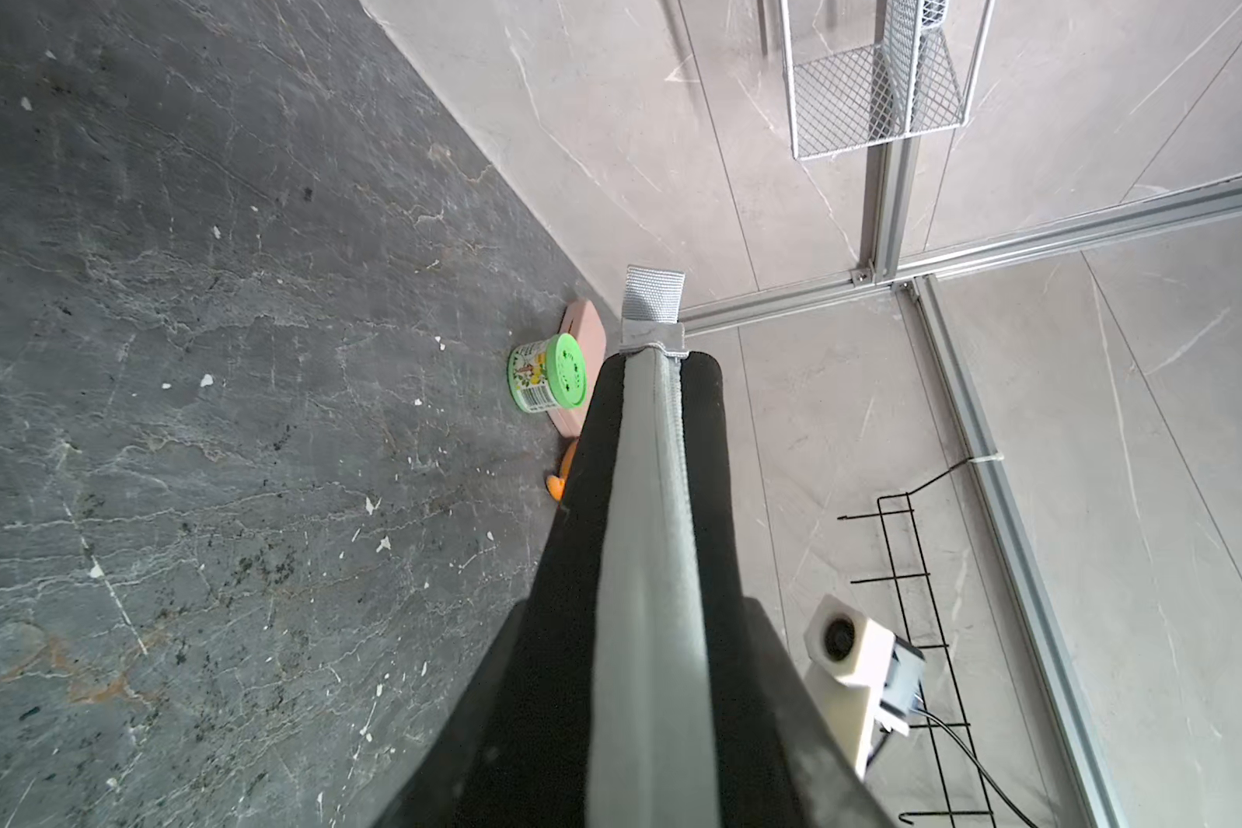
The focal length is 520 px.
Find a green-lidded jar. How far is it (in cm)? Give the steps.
Location: (547, 366)
Edge pixels: (539, 341), (555, 407)
Apparent size = √((555 − 539)² + (407 − 341)²) = 68 px
Actual size ≈ 6.0 cm
Depth = focal length × actual size / apparent size = 520 × 6.0 / 68 = 45.9 cm
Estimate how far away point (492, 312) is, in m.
0.486
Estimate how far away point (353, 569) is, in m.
0.294
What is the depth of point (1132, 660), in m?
0.586
